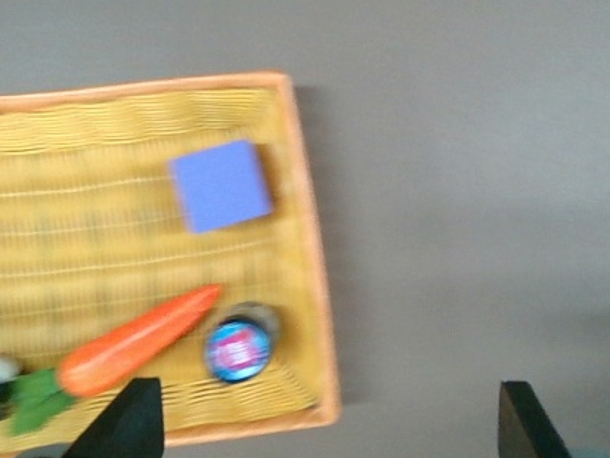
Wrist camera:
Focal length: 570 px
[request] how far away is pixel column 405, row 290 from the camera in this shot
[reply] The depth is 51.9 cm.
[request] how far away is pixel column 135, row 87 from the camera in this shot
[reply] The depth is 44.9 cm.
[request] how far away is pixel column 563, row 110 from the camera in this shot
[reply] The depth is 50.7 cm.
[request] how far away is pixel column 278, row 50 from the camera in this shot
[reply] The depth is 50.4 cm.
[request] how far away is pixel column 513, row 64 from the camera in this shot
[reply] The depth is 50.4 cm.
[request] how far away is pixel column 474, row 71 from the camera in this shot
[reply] The depth is 50.5 cm.
